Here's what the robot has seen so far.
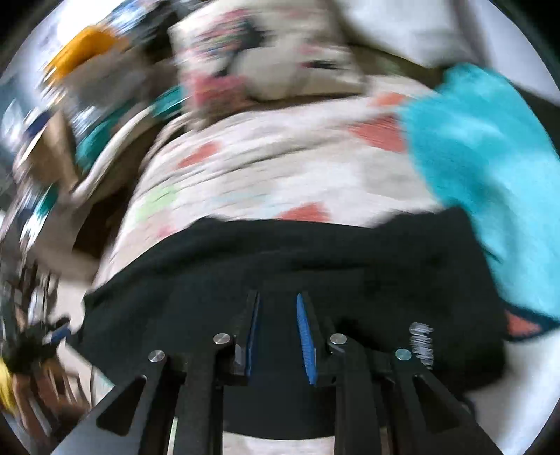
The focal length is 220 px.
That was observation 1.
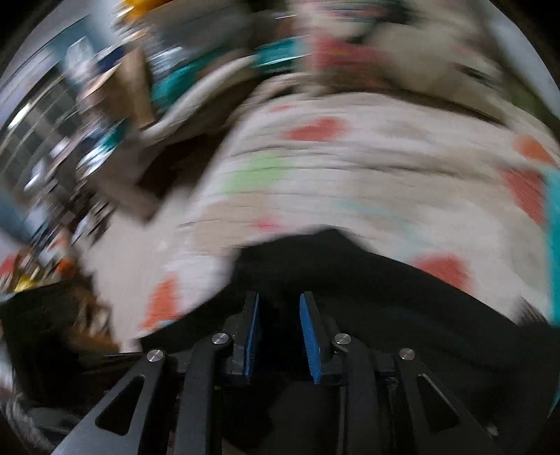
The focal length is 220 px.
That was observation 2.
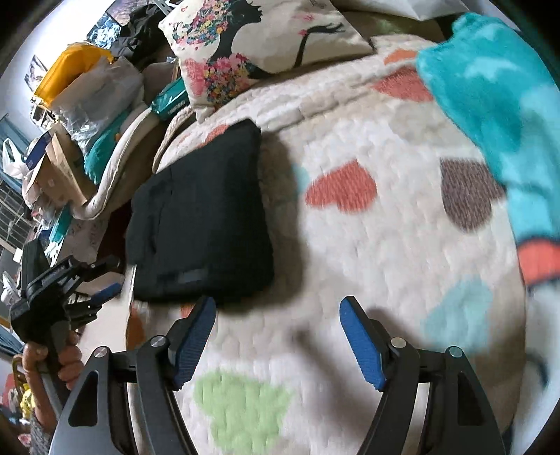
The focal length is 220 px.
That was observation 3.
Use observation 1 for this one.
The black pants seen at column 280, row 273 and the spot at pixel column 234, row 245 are 57 mm apart.
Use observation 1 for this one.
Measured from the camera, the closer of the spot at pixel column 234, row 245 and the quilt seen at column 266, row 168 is the spot at pixel column 234, row 245.
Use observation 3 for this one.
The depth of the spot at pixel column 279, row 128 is 250 mm.
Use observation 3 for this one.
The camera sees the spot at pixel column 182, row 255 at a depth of 156 mm.
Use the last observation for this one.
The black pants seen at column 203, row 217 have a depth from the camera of 162 mm.
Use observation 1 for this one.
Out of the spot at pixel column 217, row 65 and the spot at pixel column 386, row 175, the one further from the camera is the spot at pixel column 217, row 65.
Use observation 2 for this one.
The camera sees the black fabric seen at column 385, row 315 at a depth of 133 mm.
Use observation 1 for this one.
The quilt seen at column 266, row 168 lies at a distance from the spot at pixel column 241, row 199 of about 56 mm.
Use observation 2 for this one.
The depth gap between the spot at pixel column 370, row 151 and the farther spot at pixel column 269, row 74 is 179 mm.
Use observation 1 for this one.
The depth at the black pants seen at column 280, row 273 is 173 mm.
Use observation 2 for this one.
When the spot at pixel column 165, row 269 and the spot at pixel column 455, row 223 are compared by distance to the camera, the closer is the spot at pixel column 455, row 223.
